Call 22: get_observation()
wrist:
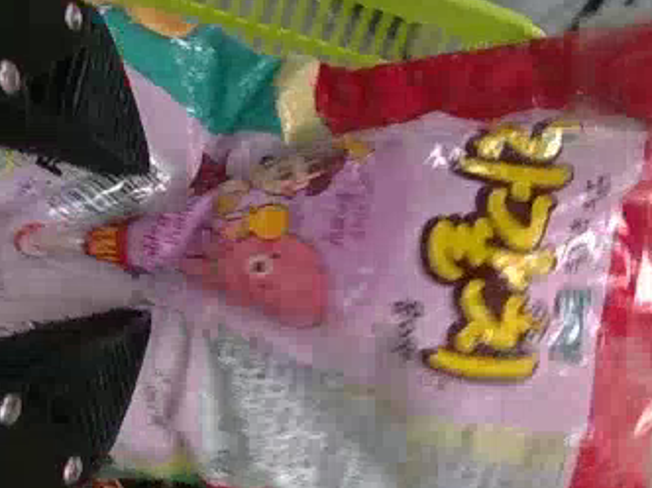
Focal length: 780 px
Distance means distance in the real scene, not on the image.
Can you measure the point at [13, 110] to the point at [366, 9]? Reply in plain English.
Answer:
Looks like 36.5 centimeters.
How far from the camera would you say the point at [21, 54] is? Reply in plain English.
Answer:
Around 13.4 centimeters.
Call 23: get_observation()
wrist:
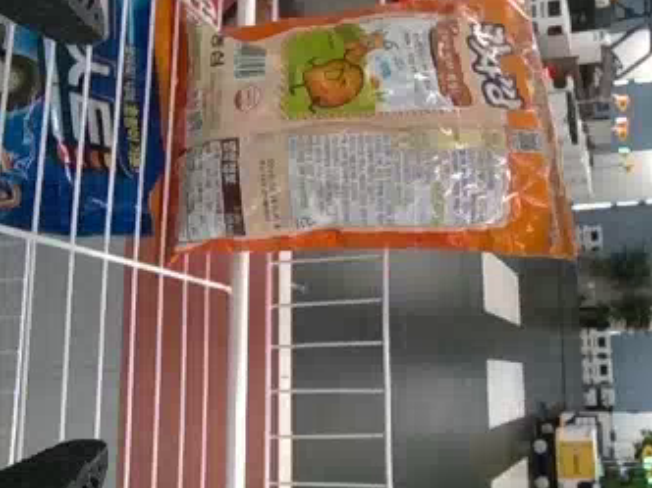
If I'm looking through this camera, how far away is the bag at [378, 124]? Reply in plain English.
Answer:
Estimated at 40.7 centimeters.
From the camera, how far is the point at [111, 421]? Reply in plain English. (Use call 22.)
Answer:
Approximately 15.8 centimeters.
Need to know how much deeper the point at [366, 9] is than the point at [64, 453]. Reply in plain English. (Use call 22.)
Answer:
Depth difference is 32.7 centimeters.
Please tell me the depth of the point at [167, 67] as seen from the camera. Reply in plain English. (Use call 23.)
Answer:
It's roughly 46.0 centimeters from the lens.
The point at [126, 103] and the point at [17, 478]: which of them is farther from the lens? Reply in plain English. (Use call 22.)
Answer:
The point at [126, 103] is the farther one.
